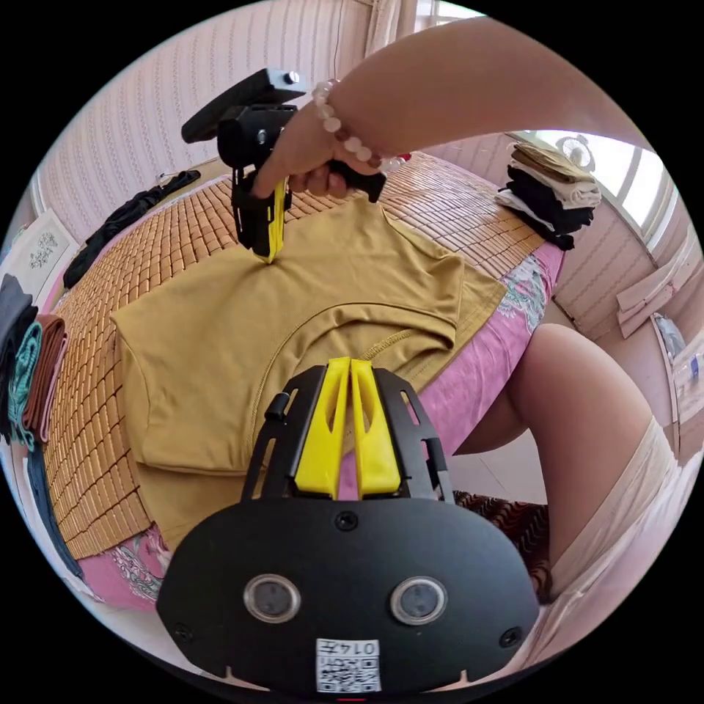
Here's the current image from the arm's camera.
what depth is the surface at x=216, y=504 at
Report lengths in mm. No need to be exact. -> 139 mm
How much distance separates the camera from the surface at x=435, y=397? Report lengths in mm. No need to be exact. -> 209 mm
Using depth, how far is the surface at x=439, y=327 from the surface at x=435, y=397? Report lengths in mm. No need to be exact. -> 85 mm
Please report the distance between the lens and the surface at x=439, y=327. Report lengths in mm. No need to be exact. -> 236 mm
